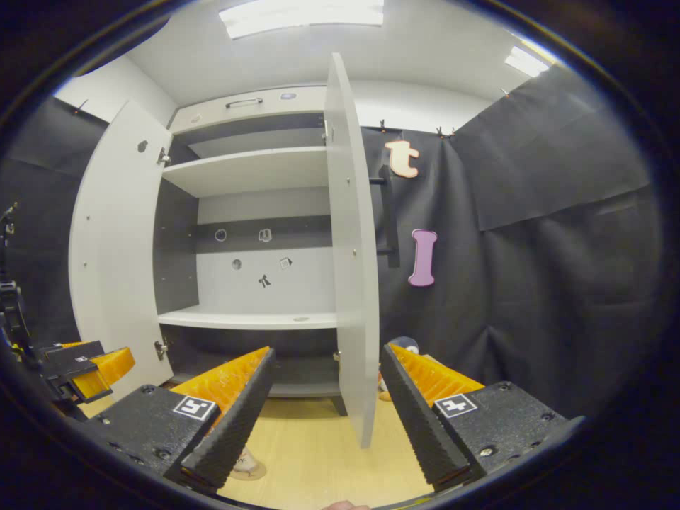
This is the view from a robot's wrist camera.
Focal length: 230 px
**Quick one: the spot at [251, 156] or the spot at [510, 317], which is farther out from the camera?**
the spot at [510, 317]

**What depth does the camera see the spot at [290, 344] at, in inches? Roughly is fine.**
around 30 inches

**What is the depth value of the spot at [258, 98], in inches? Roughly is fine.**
around 19 inches

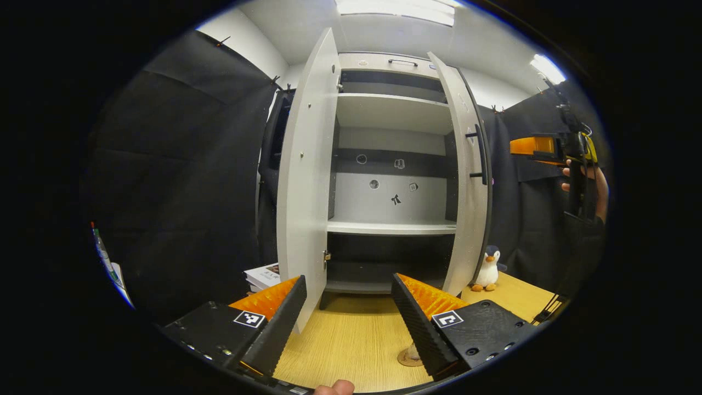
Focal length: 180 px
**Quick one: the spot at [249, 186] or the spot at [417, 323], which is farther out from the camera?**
the spot at [249, 186]

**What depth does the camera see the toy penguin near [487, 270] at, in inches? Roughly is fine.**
around 19 inches

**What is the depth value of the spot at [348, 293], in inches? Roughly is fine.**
around 22 inches

